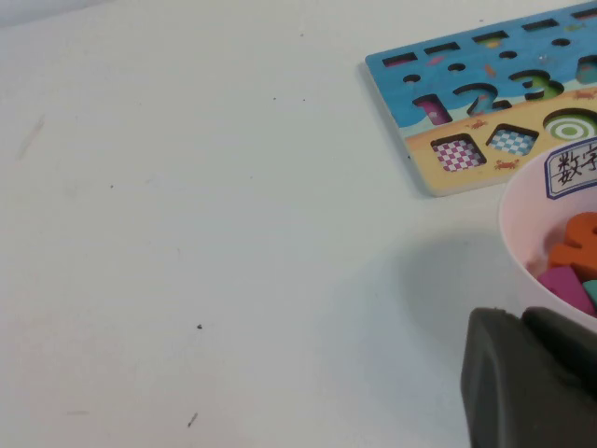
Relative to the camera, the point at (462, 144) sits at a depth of 0.340m.
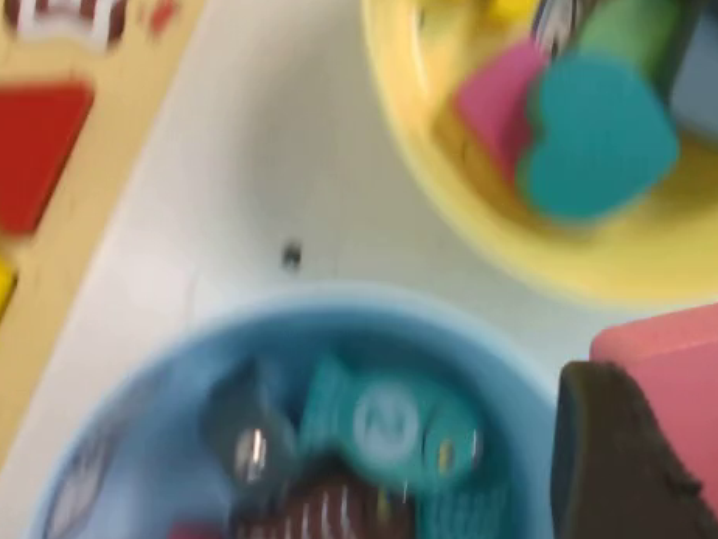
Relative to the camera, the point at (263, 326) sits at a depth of 0.192m.
